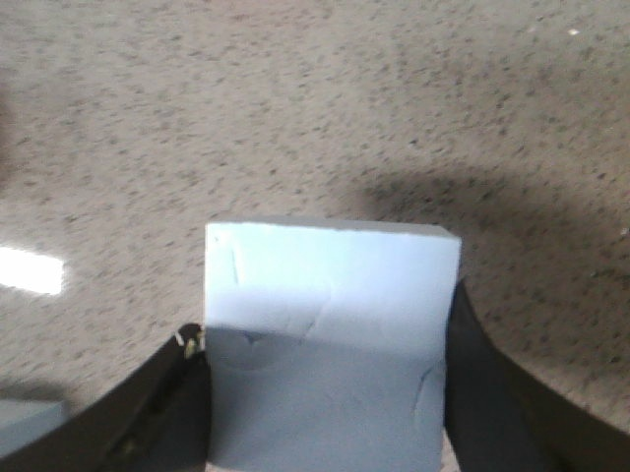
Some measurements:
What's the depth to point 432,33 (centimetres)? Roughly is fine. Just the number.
22
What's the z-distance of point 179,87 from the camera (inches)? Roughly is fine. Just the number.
10
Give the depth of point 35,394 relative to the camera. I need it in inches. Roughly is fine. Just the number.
10
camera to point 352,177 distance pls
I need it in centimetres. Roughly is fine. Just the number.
22
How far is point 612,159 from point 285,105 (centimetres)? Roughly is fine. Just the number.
14
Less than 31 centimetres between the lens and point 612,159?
yes
